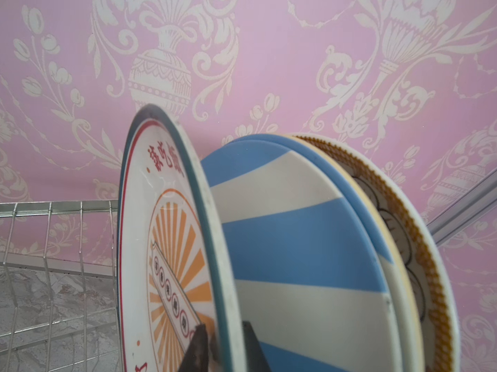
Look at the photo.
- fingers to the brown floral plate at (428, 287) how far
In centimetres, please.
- I estimate 8.5 centimetres.
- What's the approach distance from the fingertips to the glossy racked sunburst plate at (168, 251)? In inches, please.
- 2.4 inches from the fingertips.
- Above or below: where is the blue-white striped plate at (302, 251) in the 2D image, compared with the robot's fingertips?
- The blue-white striped plate at (302, 251) appears above the robot's fingertips in the 2D image.
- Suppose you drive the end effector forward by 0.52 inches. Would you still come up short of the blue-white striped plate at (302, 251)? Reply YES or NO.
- YES
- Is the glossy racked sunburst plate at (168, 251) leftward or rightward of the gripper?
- Hmm, left.
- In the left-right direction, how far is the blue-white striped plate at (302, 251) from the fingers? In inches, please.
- I'd say 1.5 inches to the right.
